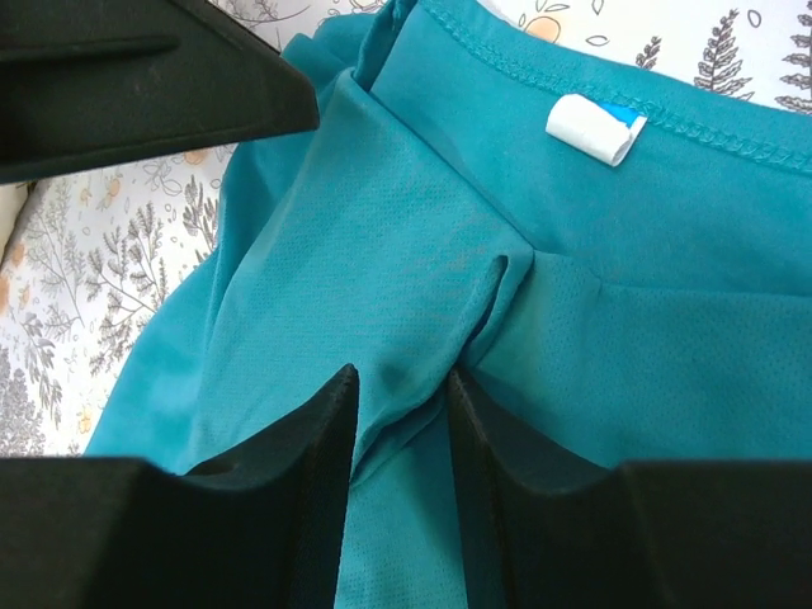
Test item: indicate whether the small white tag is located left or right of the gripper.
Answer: right
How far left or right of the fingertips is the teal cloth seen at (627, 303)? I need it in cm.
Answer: 5.7 cm right
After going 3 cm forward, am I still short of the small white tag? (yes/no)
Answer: yes
